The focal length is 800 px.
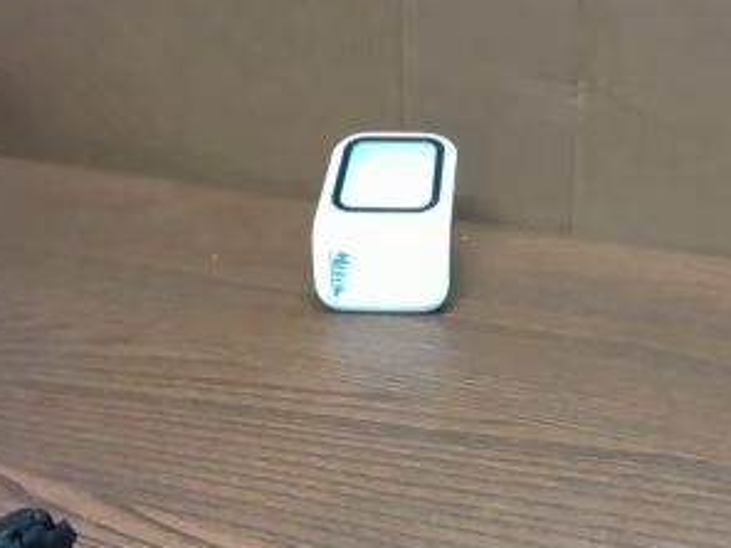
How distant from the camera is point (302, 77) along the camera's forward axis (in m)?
0.71

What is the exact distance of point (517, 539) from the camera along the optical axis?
0.35m

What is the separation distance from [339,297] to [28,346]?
0.628ft

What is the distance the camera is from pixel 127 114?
2.737ft

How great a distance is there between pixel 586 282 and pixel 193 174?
0.43m

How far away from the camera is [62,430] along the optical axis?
0.45 meters

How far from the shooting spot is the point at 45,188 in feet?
2.65

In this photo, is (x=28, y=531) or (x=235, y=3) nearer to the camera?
(x=28, y=531)

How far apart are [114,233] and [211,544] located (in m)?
0.39

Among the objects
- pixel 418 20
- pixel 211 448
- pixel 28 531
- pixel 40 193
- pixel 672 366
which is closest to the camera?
pixel 28 531

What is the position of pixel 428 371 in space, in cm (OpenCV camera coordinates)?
(3.9, 5.7, 47.3)

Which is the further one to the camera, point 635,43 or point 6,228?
point 6,228

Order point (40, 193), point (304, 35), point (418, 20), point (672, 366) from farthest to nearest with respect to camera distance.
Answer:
point (40, 193) → point (304, 35) → point (418, 20) → point (672, 366)

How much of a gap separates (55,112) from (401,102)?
1.361ft

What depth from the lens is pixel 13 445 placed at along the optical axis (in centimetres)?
44.1

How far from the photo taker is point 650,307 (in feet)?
1.71

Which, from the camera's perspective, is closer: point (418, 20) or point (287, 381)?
point (287, 381)

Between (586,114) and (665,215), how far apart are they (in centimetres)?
10.0

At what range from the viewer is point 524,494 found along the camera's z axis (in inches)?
14.61

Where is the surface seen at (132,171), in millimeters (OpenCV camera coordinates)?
(-233, -105, 864)

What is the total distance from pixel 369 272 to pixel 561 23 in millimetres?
238

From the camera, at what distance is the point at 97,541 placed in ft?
1.22

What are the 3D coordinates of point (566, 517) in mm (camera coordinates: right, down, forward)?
(92, 110, 355)
